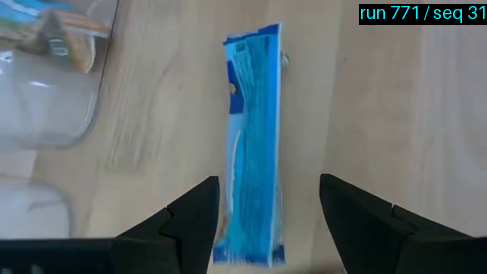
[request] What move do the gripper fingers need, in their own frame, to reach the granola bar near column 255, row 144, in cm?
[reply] left: 0.5cm; up: 0.7cm; forward: 2.8cm
